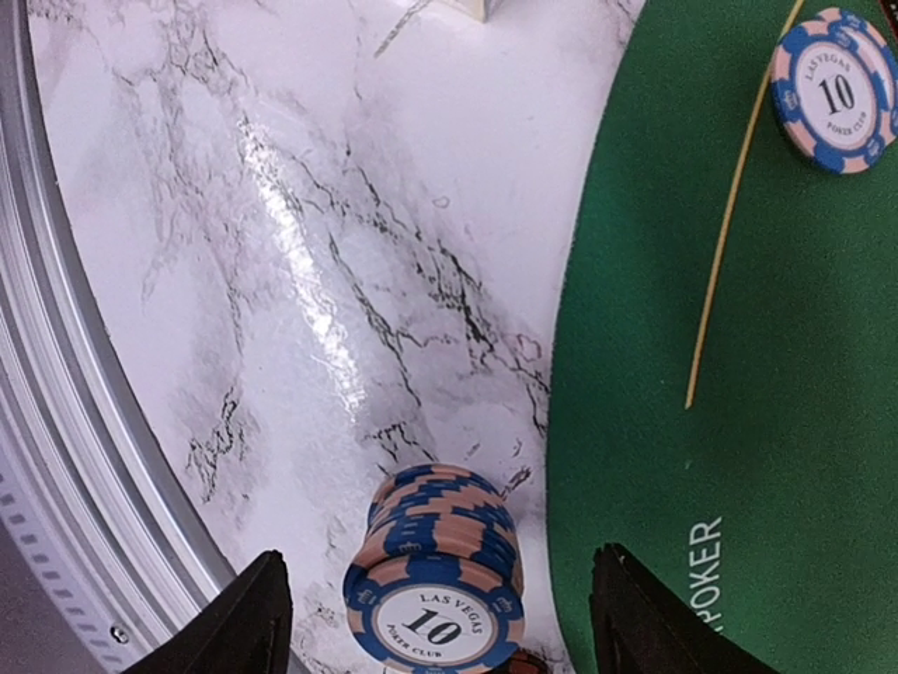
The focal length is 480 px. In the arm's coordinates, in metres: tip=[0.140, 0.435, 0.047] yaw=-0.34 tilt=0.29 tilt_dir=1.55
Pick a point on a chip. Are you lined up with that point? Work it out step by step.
Chip: pixel (831, 98)
Spot straight below the gripper: (442, 578)
Gap right in the picture ≈ 0.096 m
Gap up in the picture ≈ 0.108 m
Picture right, in the arm's axes = (cos(yaw), sin(yaw)) = (cos(-0.34), sin(-0.34)) = (0.943, -0.333)
Picture up, in the arm's axes = (-sin(yaw), cos(yaw)) = (0.333, 0.943)
Move = gap right × picture right + gap up × picture up = 0.096 × (0.943, -0.333) + 0.108 × (0.333, 0.943) = (0.126, 0.070) m
Target = tip + move = (0.140, 0.435) + (0.126, 0.070) = (0.266, 0.505) m
Length of the move = √(0.126² + 0.070²) = 0.144 m
Lined up (within 0.02 m)? 0.144 ≥ 0.02, so no
